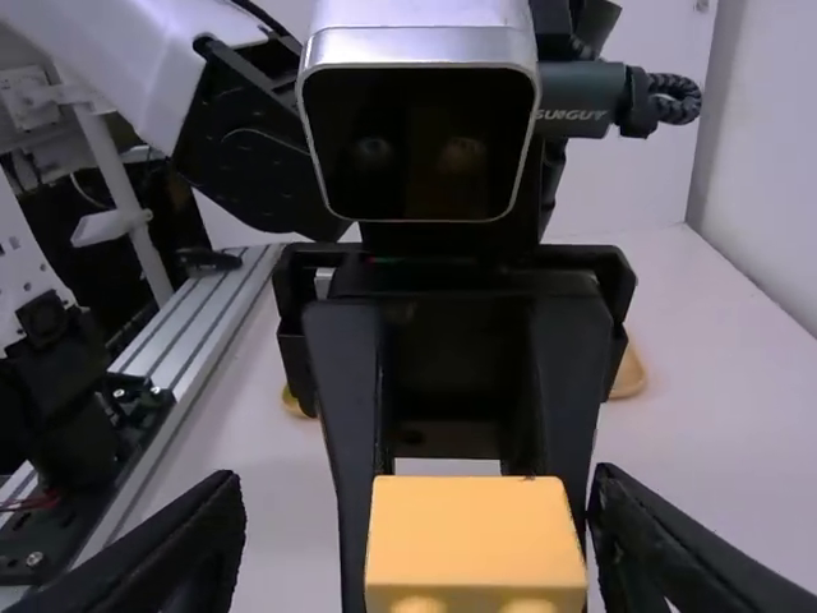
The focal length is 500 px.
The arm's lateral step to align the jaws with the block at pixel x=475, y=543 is 0.4 inches right.
